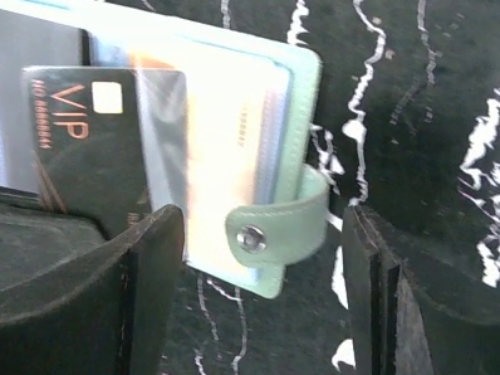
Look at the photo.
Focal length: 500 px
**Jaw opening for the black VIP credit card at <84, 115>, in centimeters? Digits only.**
3.8

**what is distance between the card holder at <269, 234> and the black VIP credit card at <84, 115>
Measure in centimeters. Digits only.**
7.7

